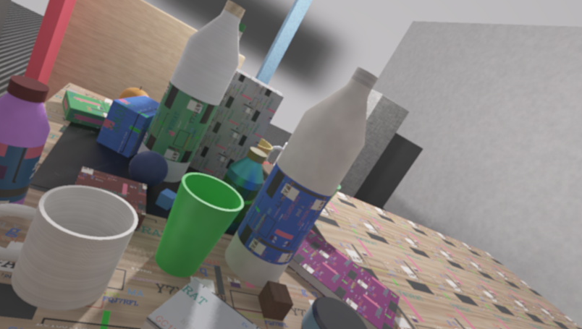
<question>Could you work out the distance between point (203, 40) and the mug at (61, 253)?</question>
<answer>~14.1 inches</answer>
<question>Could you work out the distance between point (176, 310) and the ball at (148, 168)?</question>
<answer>~9.8 inches</answer>
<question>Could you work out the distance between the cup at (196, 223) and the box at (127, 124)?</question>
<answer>~11.7 inches</answer>
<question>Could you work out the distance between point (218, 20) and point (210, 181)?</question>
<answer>~10.4 inches</answer>
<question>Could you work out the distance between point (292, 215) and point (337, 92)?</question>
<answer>~6.4 inches</answer>
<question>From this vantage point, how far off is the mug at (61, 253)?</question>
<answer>Maybe 10.3 inches.</answer>
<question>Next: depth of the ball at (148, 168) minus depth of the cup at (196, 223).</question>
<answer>5.3 inches farther.</answer>
